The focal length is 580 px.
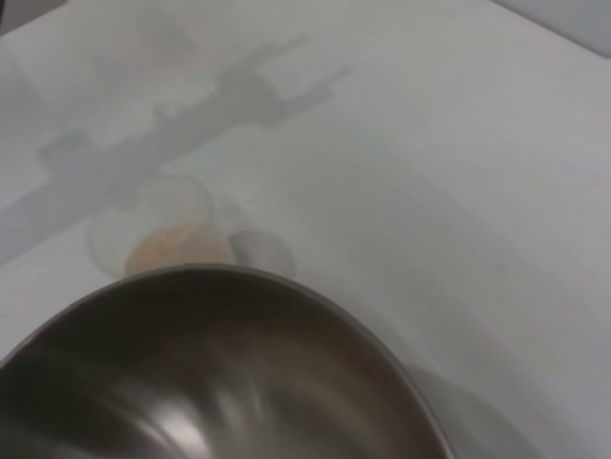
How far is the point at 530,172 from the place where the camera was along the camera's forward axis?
1.233 feet

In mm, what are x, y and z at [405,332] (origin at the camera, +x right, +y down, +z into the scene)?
(53, 57, 327)

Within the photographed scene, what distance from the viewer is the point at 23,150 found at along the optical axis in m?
0.470

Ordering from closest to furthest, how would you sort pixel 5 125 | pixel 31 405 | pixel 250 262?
pixel 31 405
pixel 250 262
pixel 5 125

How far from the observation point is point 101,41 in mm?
543

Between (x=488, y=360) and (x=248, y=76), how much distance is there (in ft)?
0.971

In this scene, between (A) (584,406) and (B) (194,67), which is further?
(B) (194,67)

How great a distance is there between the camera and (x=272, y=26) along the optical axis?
511 mm

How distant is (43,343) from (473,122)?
0.303 m

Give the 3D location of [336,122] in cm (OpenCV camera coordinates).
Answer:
(1.8, -8.0, 43.1)

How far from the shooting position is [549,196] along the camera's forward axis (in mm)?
363

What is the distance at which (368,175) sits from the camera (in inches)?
15.61

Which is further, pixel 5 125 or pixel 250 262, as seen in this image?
pixel 5 125

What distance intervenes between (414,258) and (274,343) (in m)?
0.113

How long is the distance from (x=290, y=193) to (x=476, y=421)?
18.8 cm

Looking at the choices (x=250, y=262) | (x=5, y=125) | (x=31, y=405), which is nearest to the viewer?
(x=31, y=405)

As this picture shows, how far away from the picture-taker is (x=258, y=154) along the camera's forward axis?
42.5 cm

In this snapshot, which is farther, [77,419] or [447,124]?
[447,124]

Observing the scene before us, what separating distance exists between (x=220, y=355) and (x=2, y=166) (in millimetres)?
283

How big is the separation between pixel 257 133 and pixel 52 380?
0.750ft

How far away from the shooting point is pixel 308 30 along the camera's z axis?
500 millimetres

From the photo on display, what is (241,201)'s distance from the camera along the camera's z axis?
0.401 metres

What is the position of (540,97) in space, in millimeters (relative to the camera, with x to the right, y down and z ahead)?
(162, -95, 413)
